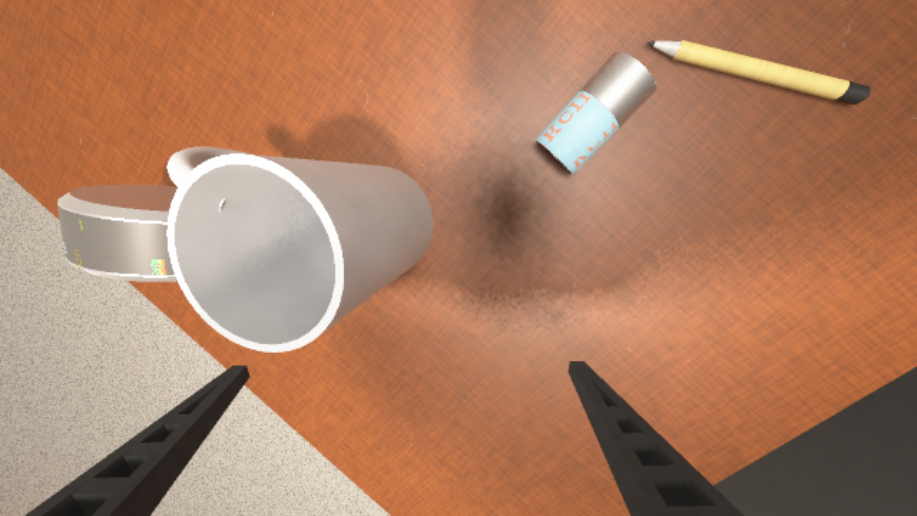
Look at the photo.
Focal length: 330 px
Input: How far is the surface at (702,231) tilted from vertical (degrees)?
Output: 90
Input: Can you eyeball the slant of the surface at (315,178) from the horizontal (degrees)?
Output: 90
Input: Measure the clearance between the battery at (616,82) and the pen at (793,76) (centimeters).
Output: 1.5
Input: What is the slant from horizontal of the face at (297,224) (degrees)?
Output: 90
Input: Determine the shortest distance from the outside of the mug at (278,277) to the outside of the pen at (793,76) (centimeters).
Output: 13.2
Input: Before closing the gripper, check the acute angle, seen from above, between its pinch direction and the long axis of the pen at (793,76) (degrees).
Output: 17
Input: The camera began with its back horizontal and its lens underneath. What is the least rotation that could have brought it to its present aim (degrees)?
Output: 18
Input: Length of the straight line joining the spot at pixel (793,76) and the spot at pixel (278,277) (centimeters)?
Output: 24.8
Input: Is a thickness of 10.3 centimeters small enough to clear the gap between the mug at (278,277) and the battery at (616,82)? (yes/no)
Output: no
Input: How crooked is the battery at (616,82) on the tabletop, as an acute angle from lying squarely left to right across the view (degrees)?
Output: 48
